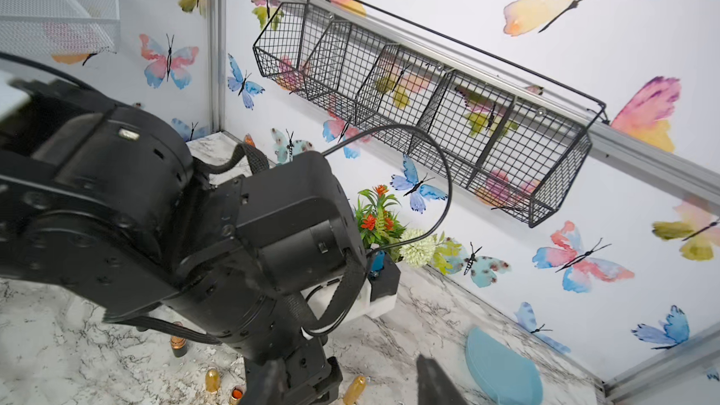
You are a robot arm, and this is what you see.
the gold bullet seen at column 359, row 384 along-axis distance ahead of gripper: 7.7 inches.
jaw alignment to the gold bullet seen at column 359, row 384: Right by 0.8 inches / down by 11.3 inches.
